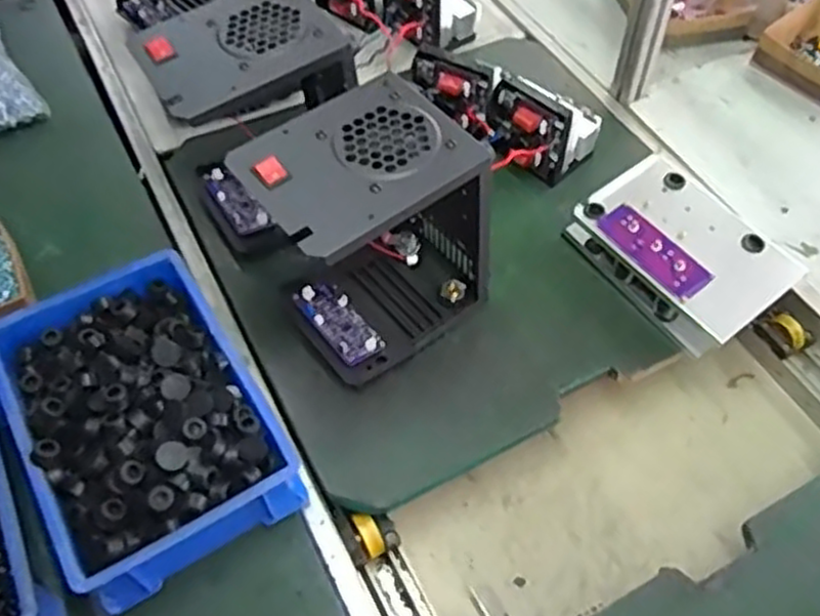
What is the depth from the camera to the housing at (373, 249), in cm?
73.5
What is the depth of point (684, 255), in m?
0.82
